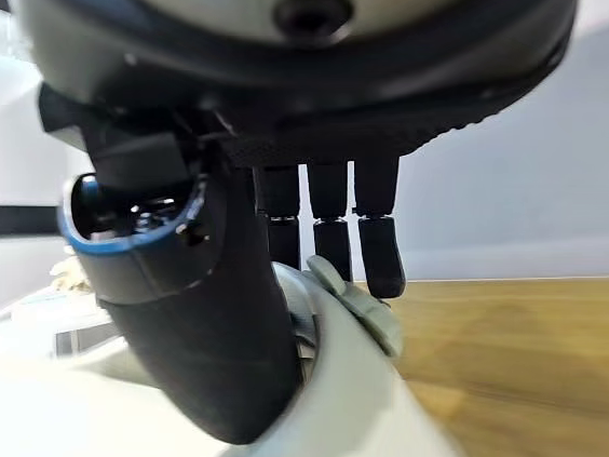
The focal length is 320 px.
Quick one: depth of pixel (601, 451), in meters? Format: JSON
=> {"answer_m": 0.165}
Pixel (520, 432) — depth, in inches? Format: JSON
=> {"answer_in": 7.4}
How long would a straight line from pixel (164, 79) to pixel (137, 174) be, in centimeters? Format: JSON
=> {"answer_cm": 1.8}
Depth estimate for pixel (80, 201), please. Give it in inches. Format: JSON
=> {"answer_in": 2.5}
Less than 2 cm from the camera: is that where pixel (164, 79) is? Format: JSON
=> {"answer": false}
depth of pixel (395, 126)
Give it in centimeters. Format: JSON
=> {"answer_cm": 6.7}
